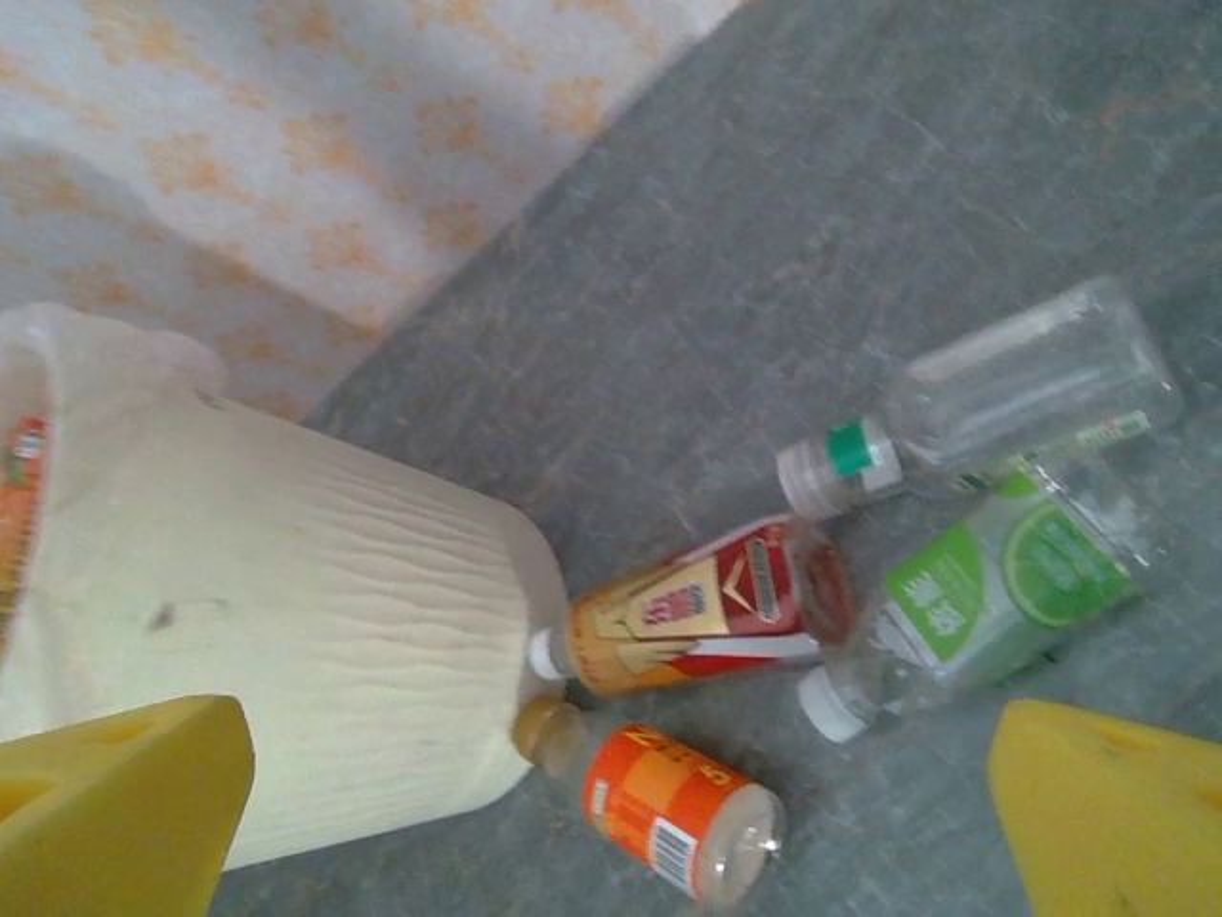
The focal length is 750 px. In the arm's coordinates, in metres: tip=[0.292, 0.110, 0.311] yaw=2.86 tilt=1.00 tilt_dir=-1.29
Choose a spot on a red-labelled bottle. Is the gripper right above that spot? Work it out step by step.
Red-labelled bottle: pixel (695, 612)
Going straight down, the gripper lands at: (1075, 720)
Offset right in the picture: about -0.138 m
Offset up in the picture: about 0.051 m
Picture right, in the arm's axes = (cos(yaw), sin(yaw)) = (cos(2.86), sin(2.86)) = (-0.961, 0.278)
Picture up, in the arm's axes = (-sin(yaw), cos(yaw)) = (-0.278, -0.961)
Move = offset right * picture right + offset up * picture up = -0.138 * (-0.961, 0.278) + 0.051 * (-0.278, -0.961) = (0.118, -0.087) m
Target = tip + move = (0.292, 0.110) + (0.118, -0.087) = (0.410, 0.023) m
Length of the move = sqrt(0.118^2 + (-0.087)^2) = 0.147 m
Lined up (within 0.02 m)? 0.147 >= 0.02, so no
